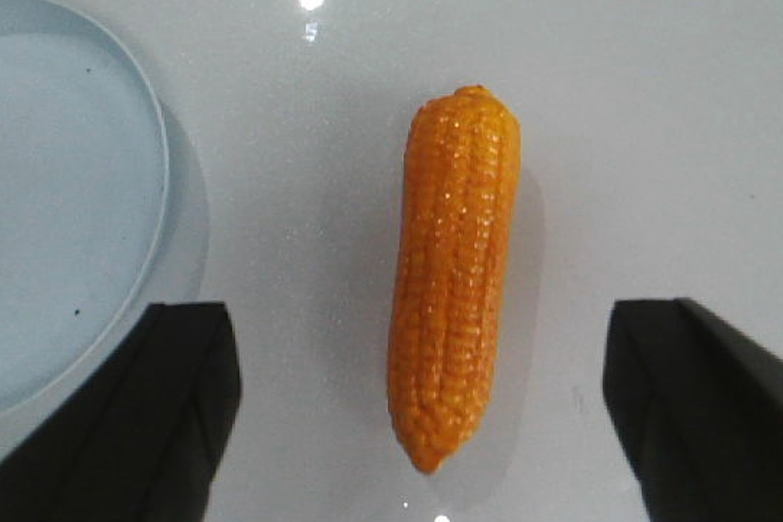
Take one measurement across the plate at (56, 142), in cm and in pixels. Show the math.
True size ≈ 16.3 cm
Edges: (57, 5), (57, 378)
Apparent size = 378 − 5 = 373 px
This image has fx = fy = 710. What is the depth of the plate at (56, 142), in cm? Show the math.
Distance from the camera = focal length × true size / apparent size = 710 × 16.3 / 373 = 31.0 cm
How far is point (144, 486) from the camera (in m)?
0.073
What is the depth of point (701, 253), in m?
0.281
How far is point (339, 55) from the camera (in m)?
0.318
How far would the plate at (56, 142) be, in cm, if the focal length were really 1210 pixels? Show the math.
Distance from the camera = focal length × true size / apparent size = 1210 × 16.3 / 373 = 52.9 cm
